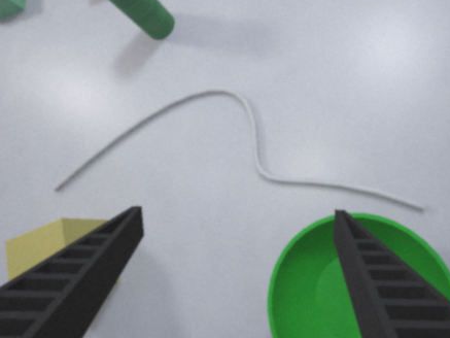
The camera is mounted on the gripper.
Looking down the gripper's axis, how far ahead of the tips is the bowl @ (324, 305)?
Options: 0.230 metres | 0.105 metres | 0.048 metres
0.105 metres
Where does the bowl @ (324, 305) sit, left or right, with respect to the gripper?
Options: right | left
right
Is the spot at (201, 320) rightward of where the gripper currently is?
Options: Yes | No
No
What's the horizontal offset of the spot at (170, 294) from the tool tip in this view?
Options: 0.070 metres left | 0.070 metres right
0.070 metres left
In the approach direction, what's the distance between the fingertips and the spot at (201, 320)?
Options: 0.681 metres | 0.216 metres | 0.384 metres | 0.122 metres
0.122 metres
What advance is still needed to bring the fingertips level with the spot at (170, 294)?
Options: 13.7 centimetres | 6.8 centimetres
13.7 centimetres
